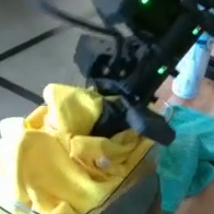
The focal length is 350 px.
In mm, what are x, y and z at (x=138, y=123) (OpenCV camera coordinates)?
(33, 18, 370)

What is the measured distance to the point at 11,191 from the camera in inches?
14.18

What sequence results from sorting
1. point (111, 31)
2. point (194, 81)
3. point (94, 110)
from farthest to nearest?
point (194, 81)
point (94, 110)
point (111, 31)

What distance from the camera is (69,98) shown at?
416mm

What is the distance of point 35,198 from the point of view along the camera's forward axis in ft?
1.193

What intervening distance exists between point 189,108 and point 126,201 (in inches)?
24.39

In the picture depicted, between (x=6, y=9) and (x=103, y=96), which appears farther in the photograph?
(x=6, y=9)

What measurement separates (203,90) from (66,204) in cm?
47.3

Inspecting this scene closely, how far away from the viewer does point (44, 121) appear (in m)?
0.427

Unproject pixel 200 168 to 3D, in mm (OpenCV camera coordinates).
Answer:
(141, 93, 518)

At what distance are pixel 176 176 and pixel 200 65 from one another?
270 mm

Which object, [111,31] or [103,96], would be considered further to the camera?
[103,96]

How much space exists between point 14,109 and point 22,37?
82.3cm

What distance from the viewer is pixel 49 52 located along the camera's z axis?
8.176 feet

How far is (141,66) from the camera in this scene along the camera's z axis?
1.293ft

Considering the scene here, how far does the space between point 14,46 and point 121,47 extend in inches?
88.97

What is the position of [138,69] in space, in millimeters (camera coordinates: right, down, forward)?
(36, -42, 396)

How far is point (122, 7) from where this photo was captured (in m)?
0.341

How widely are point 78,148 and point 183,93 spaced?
373 millimetres

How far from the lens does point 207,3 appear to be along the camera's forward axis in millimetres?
366

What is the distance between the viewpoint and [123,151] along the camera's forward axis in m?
0.421

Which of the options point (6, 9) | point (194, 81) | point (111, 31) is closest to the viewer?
point (111, 31)

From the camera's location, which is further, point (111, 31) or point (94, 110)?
point (94, 110)
